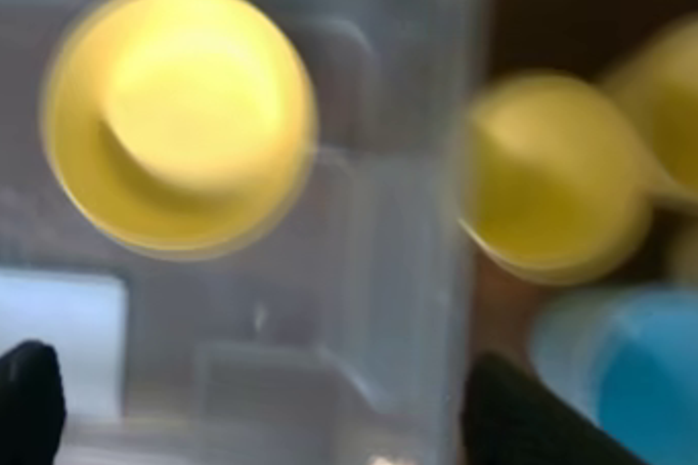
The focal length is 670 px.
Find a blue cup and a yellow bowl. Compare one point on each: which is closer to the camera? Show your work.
Blue cup: at (653, 357), depth ≈ 27.1 cm
Yellow bowl: at (175, 91), depth ≈ 33.2 cm
Comparison: 27.1 < 33.2
Answer: blue cup
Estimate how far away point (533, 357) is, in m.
0.332
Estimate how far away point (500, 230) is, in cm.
28.7
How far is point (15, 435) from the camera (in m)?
0.080
